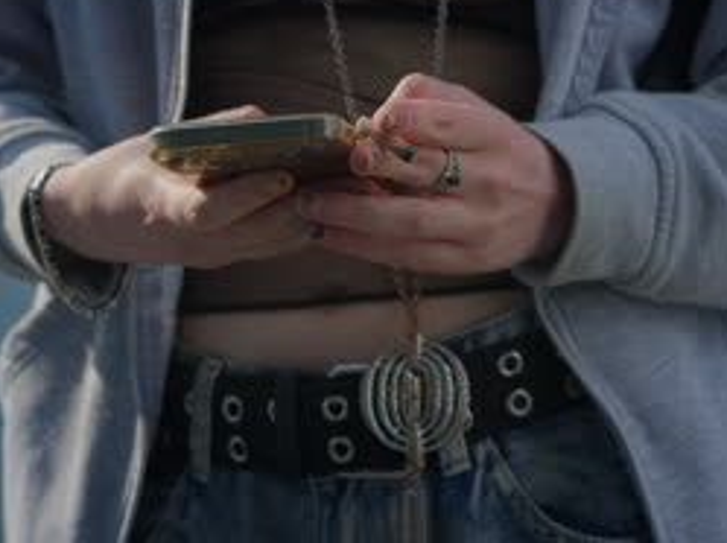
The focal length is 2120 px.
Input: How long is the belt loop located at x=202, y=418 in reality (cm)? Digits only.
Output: 7
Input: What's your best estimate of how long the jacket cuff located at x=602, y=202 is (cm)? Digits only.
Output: 9
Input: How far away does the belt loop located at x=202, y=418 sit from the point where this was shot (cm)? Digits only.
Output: 129
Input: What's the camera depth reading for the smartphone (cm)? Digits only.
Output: 103
